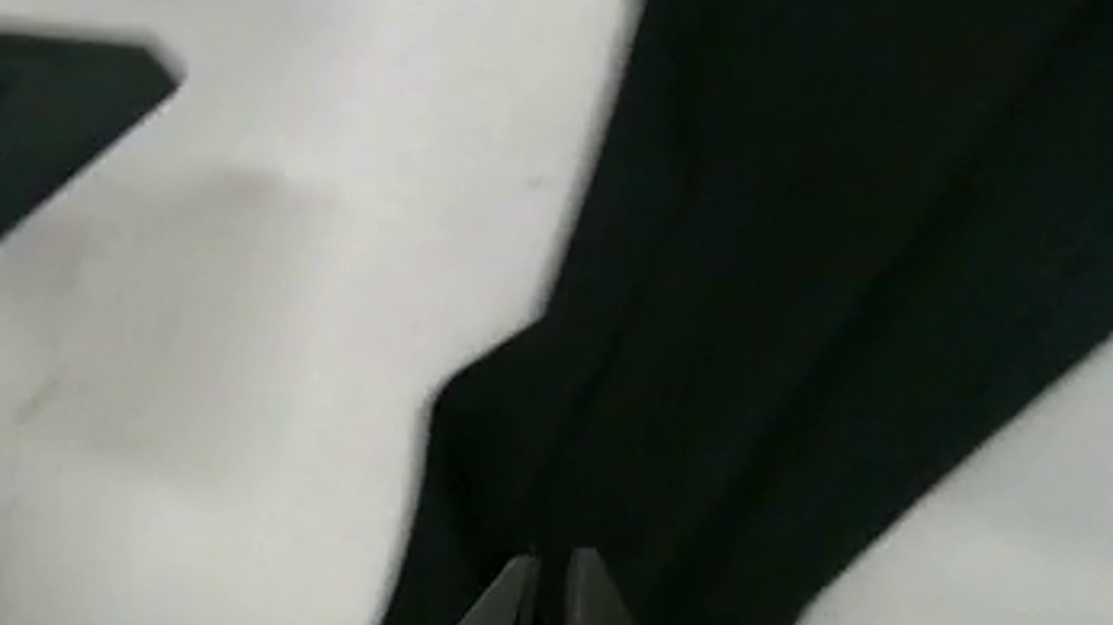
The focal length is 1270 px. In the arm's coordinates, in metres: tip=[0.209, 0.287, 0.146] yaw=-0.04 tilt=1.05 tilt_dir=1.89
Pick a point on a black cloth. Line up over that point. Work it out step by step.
Black cloth: pixel (947, 120)
Where the gripper would land: (920, 549)
Offset right in the image ≈ 0.012 m
Offset up in the image ≈ 0.087 m
Image right, in the arm's axes = (cos(yaw), sin(yaw)) = (cos(-0.04), sin(-0.04)) = (0.999, -0.040)
Image up, in the arm's axes = (-sin(yaw), cos(yaw)) = (0.040, 0.999)
Move = offset right × image right + offset up × image up = 0.012 × (0.999, -0.040) + 0.087 × (0.040, 0.999) = (0.015, 0.086) m
Target = tip + move = (0.209, 0.287) + (0.015, 0.086) = (0.224, 0.373) m
Distance to move = √(0.015² + 0.086²) = 0.087 m
Lined up to begin with (within 0.02 m)? 0.087 ≥ 0.02, so no
